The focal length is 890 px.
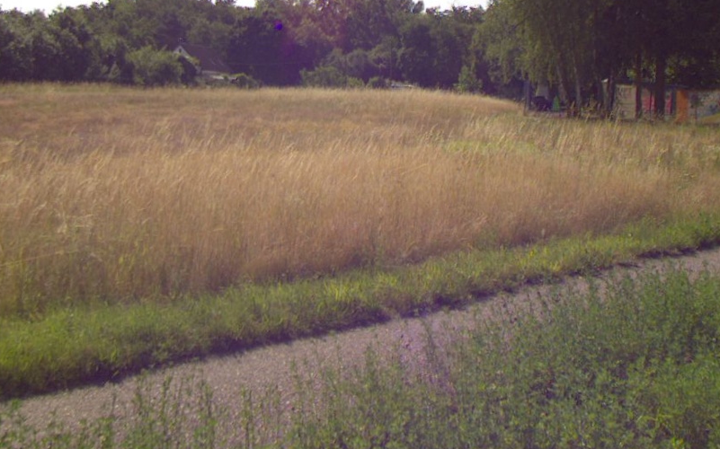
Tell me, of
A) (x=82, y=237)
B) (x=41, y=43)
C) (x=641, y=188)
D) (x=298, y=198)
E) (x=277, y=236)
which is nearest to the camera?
(x=82, y=237)

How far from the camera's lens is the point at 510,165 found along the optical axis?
11569 mm

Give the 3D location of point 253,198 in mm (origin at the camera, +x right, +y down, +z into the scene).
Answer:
(-1016, -239, 8521)

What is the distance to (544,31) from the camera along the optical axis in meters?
42.1

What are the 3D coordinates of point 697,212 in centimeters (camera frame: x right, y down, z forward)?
(404, -17, 1109)

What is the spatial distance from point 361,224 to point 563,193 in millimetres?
3662

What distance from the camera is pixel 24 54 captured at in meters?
67.7

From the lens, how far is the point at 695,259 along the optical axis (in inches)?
371

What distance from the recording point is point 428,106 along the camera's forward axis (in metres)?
38.0

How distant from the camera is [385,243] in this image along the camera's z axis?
8236mm

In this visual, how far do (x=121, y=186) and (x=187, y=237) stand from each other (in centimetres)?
107

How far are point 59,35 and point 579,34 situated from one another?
1863 inches

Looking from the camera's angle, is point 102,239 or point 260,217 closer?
point 102,239

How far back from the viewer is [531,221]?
9.96m

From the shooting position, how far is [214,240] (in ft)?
23.5

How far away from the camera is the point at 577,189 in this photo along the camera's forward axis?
11.1 metres

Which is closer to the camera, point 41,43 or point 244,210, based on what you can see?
point 244,210

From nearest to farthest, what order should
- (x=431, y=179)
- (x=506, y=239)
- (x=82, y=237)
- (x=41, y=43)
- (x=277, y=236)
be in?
(x=82, y=237)
(x=277, y=236)
(x=506, y=239)
(x=431, y=179)
(x=41, y=43)

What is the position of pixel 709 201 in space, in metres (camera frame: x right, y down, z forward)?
(4.66, -0.32, 12.34)

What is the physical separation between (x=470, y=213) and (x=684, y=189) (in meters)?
4.36

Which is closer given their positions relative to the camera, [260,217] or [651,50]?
[260,217]

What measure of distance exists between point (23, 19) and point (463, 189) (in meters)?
75.5

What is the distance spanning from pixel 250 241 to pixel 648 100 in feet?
144
